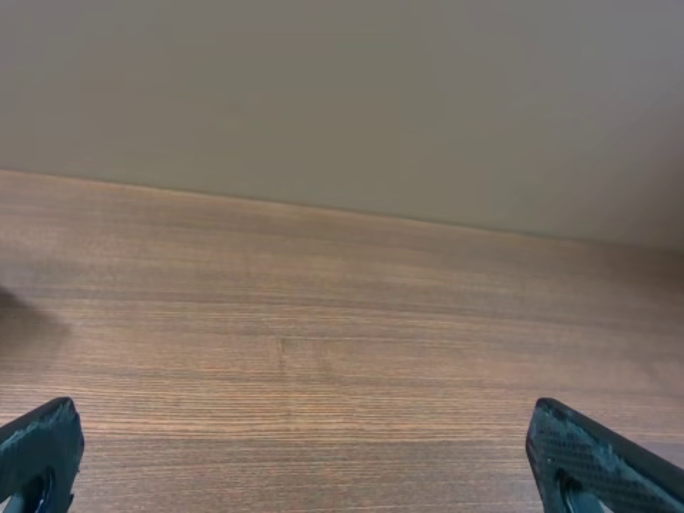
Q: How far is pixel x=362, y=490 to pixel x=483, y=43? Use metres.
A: 0.510 metres
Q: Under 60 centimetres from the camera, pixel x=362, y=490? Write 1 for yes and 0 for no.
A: 1
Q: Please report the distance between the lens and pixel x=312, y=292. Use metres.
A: 0.453 metres
